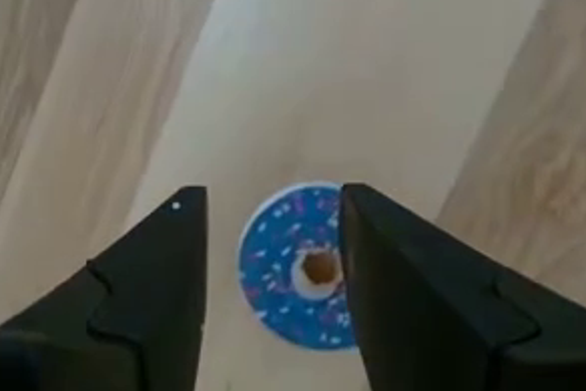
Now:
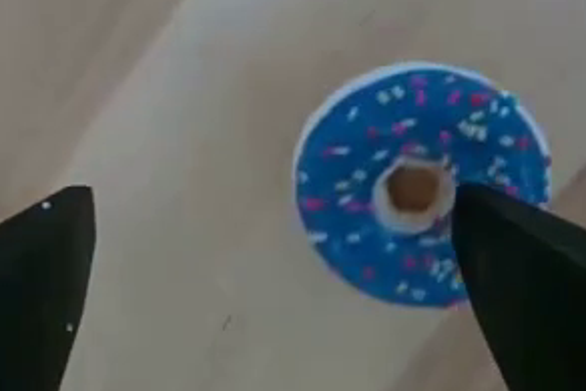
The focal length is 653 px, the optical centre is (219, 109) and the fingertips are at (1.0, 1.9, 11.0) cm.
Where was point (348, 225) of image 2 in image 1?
[278, 302]
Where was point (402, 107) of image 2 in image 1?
[290, 217]
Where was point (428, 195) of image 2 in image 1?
[330, 270]
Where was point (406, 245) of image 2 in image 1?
[320, 308]
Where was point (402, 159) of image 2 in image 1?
[304, 250]
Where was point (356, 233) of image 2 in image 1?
[285, 306]
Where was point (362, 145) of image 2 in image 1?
[273, 247]
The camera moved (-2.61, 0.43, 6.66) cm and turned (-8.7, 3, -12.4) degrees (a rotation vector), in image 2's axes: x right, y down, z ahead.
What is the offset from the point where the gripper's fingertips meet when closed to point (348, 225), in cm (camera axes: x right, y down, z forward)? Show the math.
Match in image 1: (278, 302)
Lens distortion: small
Corrected for the turn = (278, 302) rotated by (8.7, -3, 12.4) degrees = (212, 203)
Shift in x = 212 - 348 = -136 px
Pixels from centre = 212 - 219 = -7 px
Depth = (focal length × move right - pixels from centre × move ahead) / shift = (653 × (-2.61) - (-7) × 6.66) / (-136) = (-1704.33 - (-46.62)) / (-136) = -1657.71 / (-136) = 12.2 cm
Right of the camera = (x - centre x) × depth / focal length = (348 - 219) × 12.2 / 653 = 2.4 cm
Down from the camera = (y - centre y) × depth / focal length = (225 - 109) × 12.2 / 653 = 2.2 cm
From the fingertips = (right, down, depth) - fingertips = (2.4, 2.2, 12.2) - (1.0, 1.9, 11.0) = (1.4, 0.3, 1.2) cm
Would the fingertips close on that exact spot? maybe
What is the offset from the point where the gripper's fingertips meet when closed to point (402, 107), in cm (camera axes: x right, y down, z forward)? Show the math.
Match in image 1: (290, 217)
Lens distortion: small
Corrected for the turn = (290, 217) rotated by (8.7, -3, 12.4) degrees = (241, 126)
Shift in x = 241 - 402 = -161 px
Pixels from centre = 241 - 219 = 22 px
Depth = (focal length × move right - pixels from centre × move ahead) / shift = (653 × (-2.61) - 22 × 6.66) / (-161) = (-1704.33 - 146.52) / (-161) = -1850.85 / (-161) = 11.5 cm
Right of the camera = (x - centre x) × depth / focal length = (402 - 219) × 11.5 / 653 = 3.2 cm
Down from the camera = (y - centre y) × depth / focal length = (107 - 109) × 11.5 / 653 = 0.0 cm
From the fingertips = (right, down, depth) - fingertips = (3.2, 0.0, 11.5) - (1.0, 1.9, 11.0) = (2.2, -1.9, 0.5) cm
Would the fingertips close on that exact spot? maybe
